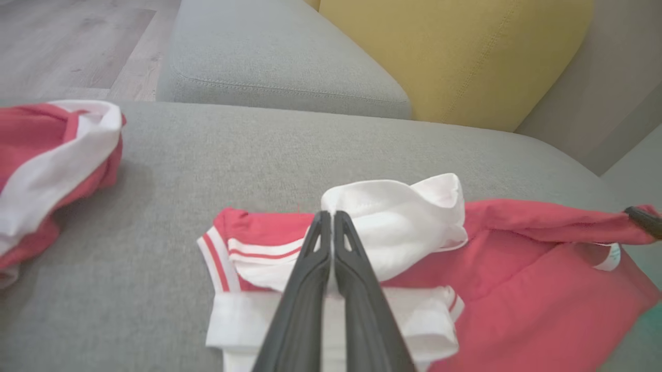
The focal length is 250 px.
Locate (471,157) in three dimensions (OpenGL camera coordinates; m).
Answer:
(0.202, 0.055, -0.355)

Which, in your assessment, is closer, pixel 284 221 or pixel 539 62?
pixel 284 221

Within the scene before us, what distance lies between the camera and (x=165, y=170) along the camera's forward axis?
20.4 centimetres

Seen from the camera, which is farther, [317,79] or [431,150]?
[317,79]

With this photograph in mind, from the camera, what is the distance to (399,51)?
2.380 feet

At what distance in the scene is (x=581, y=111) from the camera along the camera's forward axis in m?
0.59

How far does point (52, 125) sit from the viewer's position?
0.16m

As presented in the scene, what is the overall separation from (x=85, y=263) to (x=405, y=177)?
266mm

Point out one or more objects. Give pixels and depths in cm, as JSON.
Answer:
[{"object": "yellow cushion", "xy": [455, 56], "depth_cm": 56.0}]

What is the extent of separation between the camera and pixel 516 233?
241 mm

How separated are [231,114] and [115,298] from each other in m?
0.23

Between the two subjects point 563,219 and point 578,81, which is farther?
point 578,81

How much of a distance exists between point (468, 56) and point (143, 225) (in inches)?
25.67

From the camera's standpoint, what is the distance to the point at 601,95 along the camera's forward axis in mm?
555

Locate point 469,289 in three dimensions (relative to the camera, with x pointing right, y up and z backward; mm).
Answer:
(106, -70, -188)

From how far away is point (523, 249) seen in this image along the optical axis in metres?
0.23

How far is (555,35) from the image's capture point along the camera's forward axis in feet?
1.67

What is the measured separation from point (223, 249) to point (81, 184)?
0.09m
